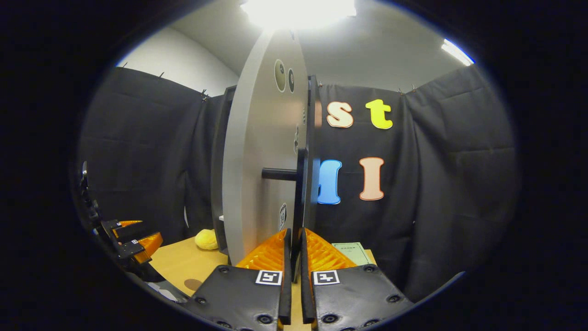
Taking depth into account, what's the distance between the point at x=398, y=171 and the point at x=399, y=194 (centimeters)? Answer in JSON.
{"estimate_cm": 16.6}
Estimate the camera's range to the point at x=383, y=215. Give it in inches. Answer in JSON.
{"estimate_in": 31.4}
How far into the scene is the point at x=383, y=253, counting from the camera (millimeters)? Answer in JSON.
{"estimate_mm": 736}
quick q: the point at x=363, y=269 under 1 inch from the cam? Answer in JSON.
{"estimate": false}
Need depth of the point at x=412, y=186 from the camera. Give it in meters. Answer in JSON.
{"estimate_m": 0.669}
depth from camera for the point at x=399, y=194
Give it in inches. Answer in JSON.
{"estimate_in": 29.6}
